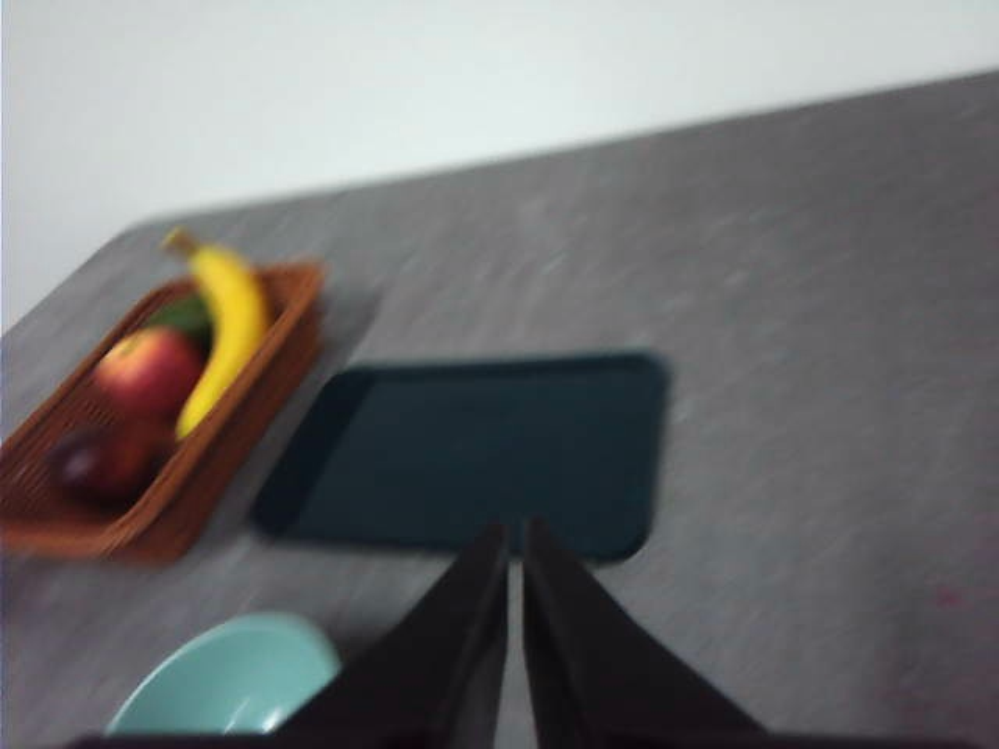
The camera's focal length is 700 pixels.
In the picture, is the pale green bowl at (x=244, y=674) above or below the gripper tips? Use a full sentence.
The pale green bowl at (x=244, y=674) appears below the gripper tips in the picture.

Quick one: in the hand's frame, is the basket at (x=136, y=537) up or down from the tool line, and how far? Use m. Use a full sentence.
The up/down offset of the basket at (x=136, y=537) from the tool axis, in the end effector's frame, is 0.170 m down.

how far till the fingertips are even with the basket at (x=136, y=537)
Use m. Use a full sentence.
Counting only the direction the gripper points, the basket at (x=136, y=537) is ahead of the jaw tips by 0.251 m.

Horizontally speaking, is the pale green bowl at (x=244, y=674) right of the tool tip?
No.

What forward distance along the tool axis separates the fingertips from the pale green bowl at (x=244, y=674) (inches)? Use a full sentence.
Depth-wise, along the approach, the pale green bowl at (x=244, y=674) lies in front of the fingers by 6.6 in.

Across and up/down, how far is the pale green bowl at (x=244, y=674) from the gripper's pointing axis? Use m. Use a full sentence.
Aligning the claw with the pale green bowl at (x=244, y=674) in the tool frame takes 0.133 m left and 0.194 m down.

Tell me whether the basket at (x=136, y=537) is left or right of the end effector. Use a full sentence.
The basket at (x=136, y=537) lies to the gripper's left.

